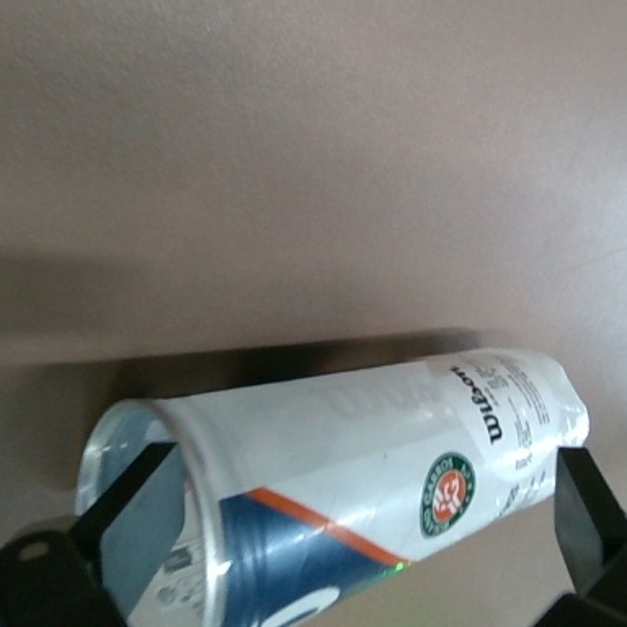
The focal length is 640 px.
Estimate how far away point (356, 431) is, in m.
0.193
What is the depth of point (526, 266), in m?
0.333
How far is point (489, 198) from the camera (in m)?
0.283
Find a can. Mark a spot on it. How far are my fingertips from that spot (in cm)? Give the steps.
Where the fingertips would meet: at (368, 481), depth ≈ 16.4 cm
Can: at (373, 464), depth ≈ 19.1 cm
Ahead = object depth - fingertip depth = 19.1 - 16.4 = 2.7 cm
Right of the fingertips ≈ 0.0 cm
Down from the fingertips ≈ 0.5 cm
Total distance = √(ahead² + right² + down²) = √(2.7² + 0.0² + 0.5²) = 2.7 cm
